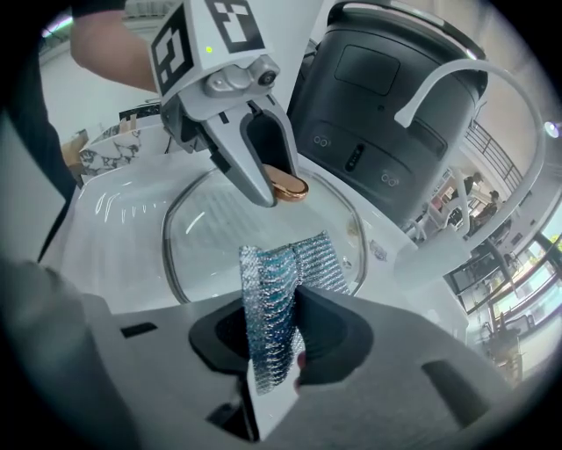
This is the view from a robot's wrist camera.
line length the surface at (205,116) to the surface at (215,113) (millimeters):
9
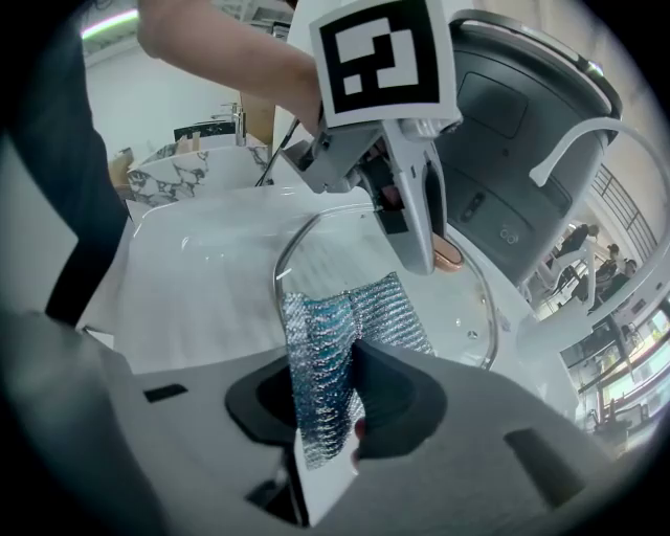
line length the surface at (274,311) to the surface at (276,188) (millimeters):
180
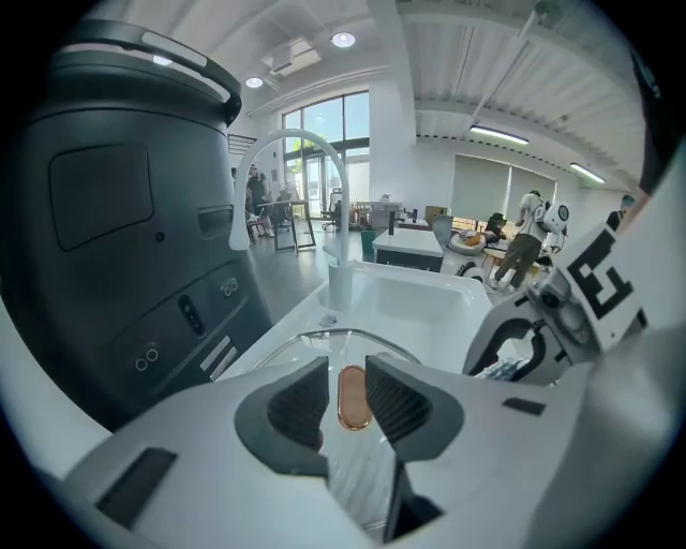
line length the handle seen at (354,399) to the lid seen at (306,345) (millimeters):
156
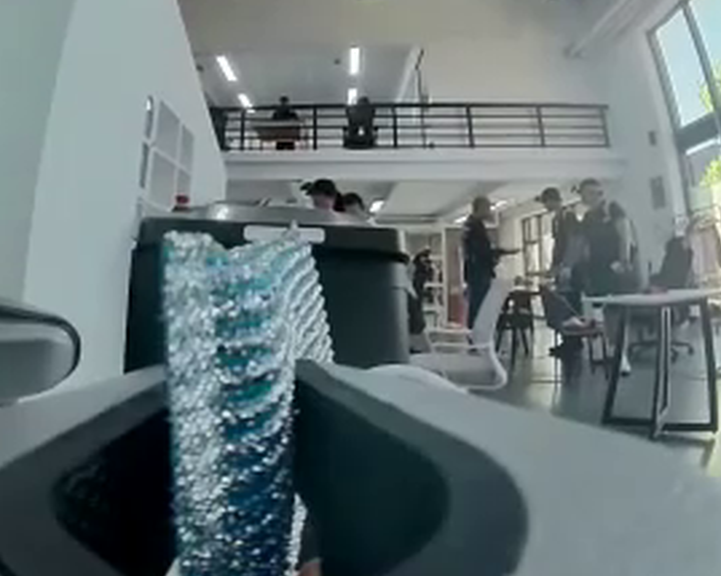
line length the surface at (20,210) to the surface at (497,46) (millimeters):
7514
